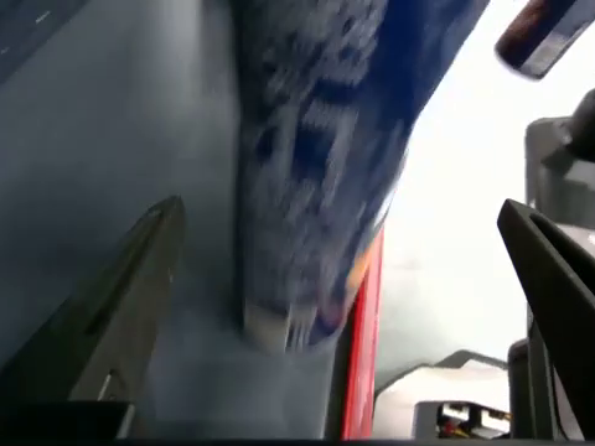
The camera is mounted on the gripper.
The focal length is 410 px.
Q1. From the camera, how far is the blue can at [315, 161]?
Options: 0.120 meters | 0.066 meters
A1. 0.120 meters

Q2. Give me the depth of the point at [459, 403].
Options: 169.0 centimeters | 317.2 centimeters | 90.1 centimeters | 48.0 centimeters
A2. 90.1 centimeters

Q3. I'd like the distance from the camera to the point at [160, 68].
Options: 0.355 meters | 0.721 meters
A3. 0.355 meters

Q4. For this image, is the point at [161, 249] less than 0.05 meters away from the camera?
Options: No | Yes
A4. No

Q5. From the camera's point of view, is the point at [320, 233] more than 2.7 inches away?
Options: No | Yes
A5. Yes

